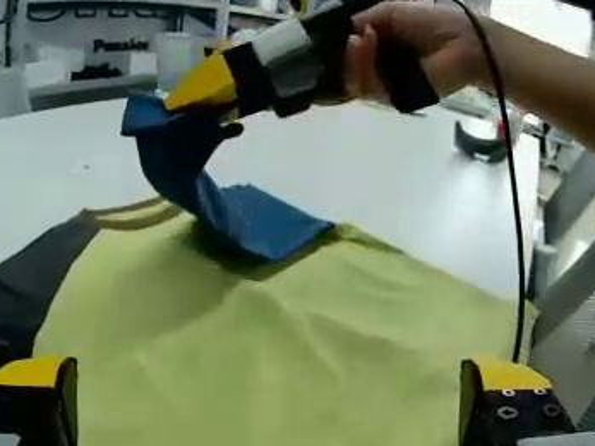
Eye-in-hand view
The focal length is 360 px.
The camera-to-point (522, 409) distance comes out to 7.5 centimeters.
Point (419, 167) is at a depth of 69.9 centimeters.
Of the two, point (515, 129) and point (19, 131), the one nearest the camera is point (19, 131).
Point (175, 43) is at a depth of 225.7 centimeters.
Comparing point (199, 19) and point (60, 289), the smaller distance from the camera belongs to point (60, 289).
